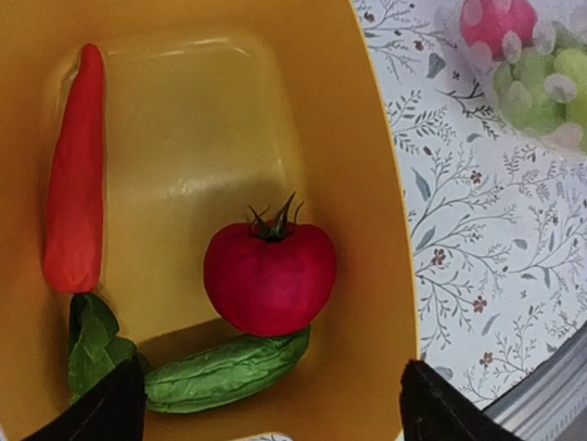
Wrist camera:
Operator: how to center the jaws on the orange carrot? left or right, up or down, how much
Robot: 12.4cm left, then 0.9cm up.
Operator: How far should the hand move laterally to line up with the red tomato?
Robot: 0.1cm left.
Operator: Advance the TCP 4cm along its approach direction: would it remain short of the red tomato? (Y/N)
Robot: Y.
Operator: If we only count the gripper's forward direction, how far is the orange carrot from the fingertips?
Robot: 13.4cm.
